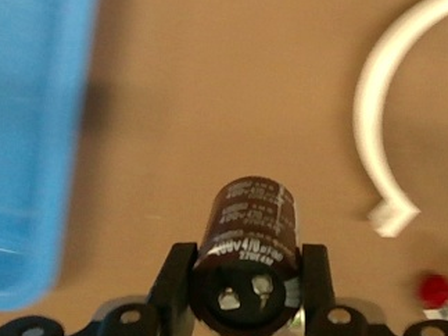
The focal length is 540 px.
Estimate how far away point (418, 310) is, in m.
0.382
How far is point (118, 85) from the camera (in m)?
0.336
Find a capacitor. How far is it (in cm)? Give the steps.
Position in the image: (246, 250)
Edges: (196, 258), (298, 258)
Size in the image = 298 − 196 = 102 px
Actual size ≈ 2.7 cm
Depth = focal length × actual size ÷ size in the image = 540 × 2.7 ÷ 102 = 14.3 cm
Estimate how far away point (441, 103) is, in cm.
34.4
